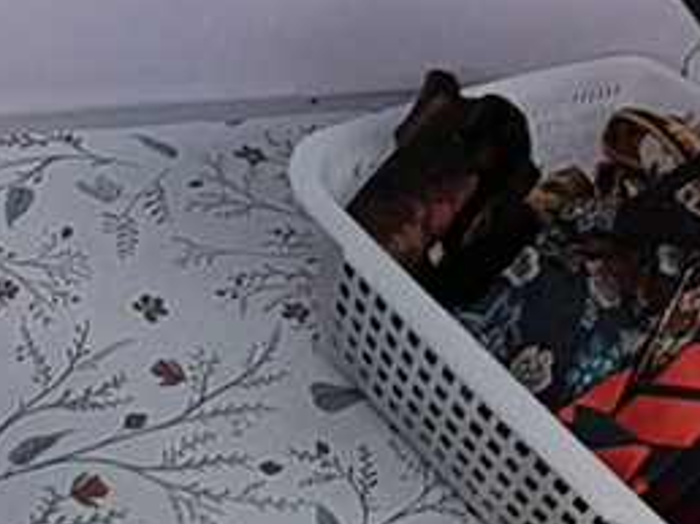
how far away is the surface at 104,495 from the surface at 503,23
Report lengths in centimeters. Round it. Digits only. 49
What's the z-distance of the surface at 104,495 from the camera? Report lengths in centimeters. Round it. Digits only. 36
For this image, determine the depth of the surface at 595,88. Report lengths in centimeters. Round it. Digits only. 55
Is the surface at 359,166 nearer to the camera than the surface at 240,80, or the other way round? surface at 359,166
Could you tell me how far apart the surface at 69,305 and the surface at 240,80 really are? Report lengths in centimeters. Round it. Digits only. 24
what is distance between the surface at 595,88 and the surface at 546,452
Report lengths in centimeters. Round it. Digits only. 31
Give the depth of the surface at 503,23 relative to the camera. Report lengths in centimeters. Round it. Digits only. 69
